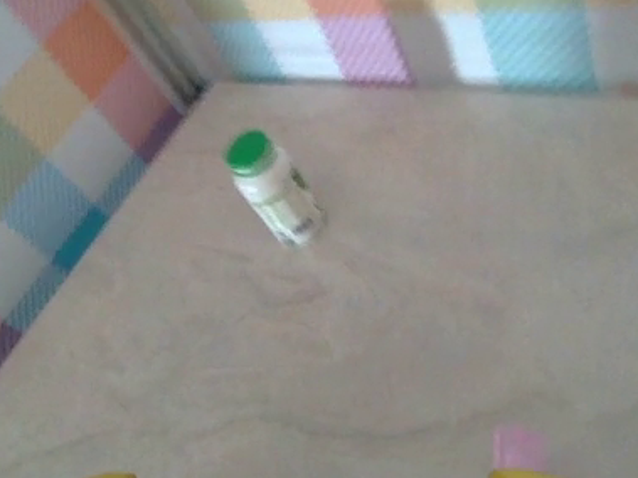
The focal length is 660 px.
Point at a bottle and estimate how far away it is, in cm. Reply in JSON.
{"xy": [268, 180], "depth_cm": 53.5}
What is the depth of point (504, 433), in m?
0.416
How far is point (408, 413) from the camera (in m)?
0.456
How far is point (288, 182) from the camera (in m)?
0.547
